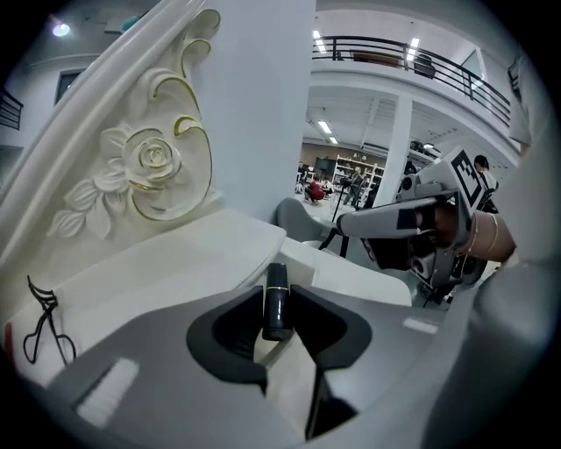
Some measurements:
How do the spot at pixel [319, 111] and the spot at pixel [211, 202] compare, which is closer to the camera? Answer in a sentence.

The spot at pixel [211, 202] is nearer.

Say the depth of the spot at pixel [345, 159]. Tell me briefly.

Around 396.7 cm.

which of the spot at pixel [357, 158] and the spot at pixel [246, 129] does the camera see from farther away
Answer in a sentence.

The spot at pixel [357, 158] is the more distant one.

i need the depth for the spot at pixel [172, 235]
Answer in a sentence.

It's 15.0 cm away.

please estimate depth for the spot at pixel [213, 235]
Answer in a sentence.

It's 16.8 cm away.

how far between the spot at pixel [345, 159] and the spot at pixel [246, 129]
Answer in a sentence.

The distance is about 483.6 cm.

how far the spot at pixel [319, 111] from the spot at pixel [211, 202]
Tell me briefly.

Close to 437.1 cm.

